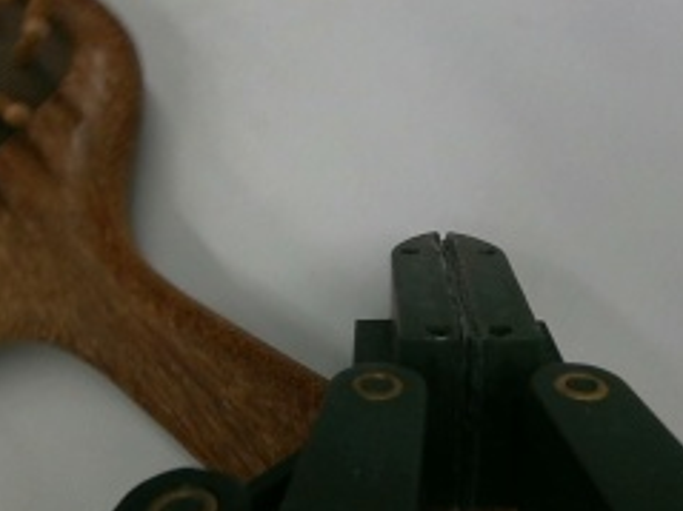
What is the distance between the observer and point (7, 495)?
0.107 metres

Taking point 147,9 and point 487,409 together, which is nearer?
point 487,409

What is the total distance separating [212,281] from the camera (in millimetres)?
116

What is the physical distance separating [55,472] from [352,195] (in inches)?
2.72

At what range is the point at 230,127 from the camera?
0.123 meters

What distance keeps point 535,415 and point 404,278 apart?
27 mm

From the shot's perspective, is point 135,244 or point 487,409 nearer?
point 487,409

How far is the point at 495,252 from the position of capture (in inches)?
3.79

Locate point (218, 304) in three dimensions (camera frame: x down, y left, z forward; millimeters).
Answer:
(9, 22, 115)

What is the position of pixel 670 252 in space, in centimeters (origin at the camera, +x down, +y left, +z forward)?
(-0.1, -6.5, 11.8)

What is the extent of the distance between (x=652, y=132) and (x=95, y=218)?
0.351 feet

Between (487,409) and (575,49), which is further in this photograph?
(575,49)

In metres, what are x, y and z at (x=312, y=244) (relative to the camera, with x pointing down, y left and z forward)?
(-0.002, 0.005, 0.118)

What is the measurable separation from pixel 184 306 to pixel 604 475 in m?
0.060

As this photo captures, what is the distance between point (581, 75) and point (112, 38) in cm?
9.1

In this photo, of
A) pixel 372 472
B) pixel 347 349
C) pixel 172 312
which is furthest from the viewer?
pixel 347 349

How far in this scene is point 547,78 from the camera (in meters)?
0.127

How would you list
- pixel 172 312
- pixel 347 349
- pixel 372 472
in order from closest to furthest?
pixel 372 472
pixel 172 312
pixel 347 349

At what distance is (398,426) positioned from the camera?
6.4 centimetres

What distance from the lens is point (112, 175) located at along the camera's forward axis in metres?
0.095

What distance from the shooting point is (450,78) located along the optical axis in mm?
126

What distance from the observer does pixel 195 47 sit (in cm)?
12.7

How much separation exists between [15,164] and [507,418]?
0.257 ft
